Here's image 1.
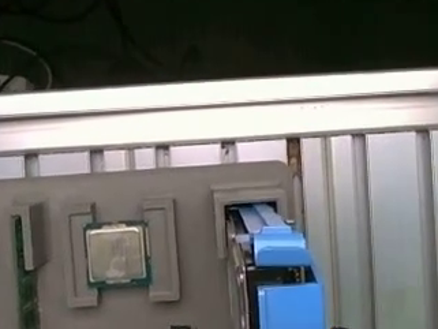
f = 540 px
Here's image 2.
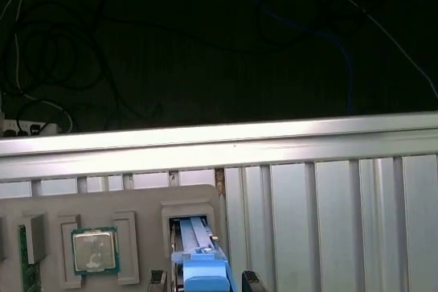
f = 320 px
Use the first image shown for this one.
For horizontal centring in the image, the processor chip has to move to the right.
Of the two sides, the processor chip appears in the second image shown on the left.
